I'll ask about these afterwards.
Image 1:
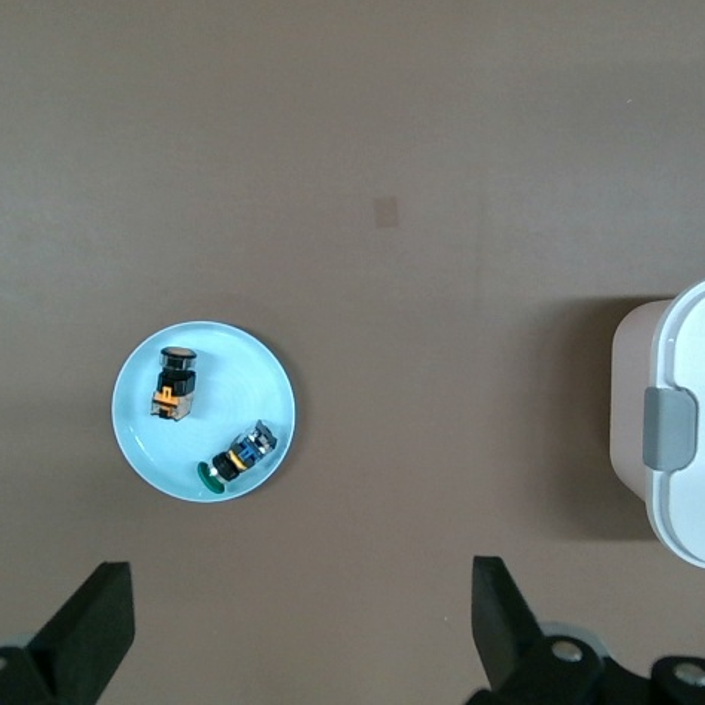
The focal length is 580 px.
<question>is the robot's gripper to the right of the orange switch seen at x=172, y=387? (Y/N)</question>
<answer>Y</answer>
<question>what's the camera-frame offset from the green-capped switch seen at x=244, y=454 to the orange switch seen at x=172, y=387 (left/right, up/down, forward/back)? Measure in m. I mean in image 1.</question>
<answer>0.068 m left, then 0.067 m up, then 0.012 m back</answer>
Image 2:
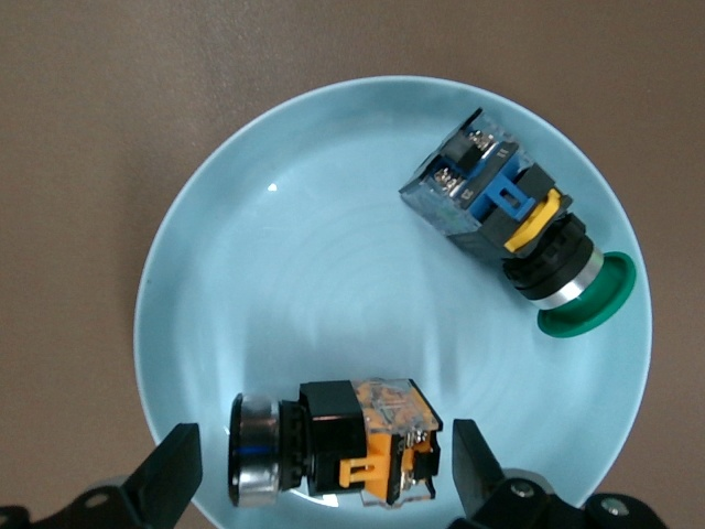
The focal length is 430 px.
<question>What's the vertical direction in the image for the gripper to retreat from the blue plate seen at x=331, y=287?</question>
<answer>down</answer>
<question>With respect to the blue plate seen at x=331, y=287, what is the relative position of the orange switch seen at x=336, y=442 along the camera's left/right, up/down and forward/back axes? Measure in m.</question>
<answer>0.003 m right, then 0.047 m down, then 0.034 m back</answer>
